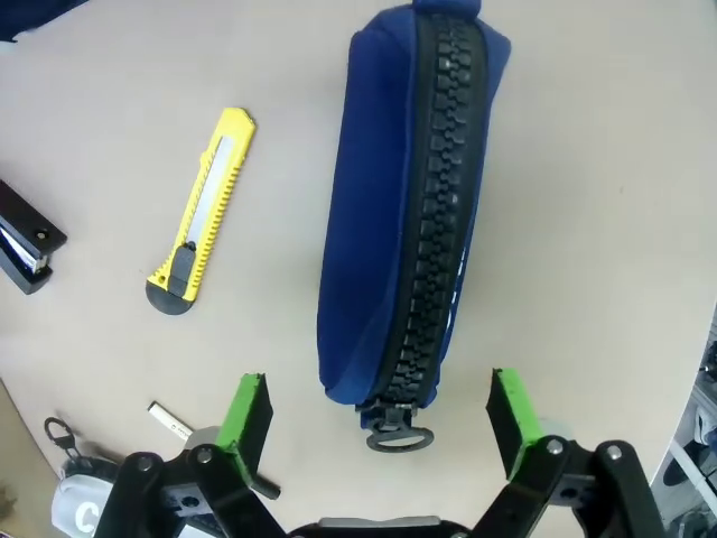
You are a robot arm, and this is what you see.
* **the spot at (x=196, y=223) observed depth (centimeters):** 24.6
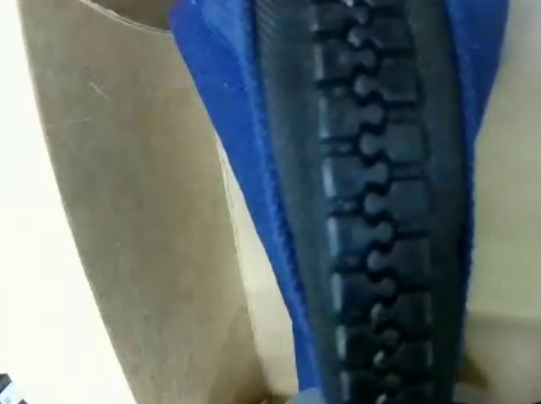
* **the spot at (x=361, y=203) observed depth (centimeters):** 7.0
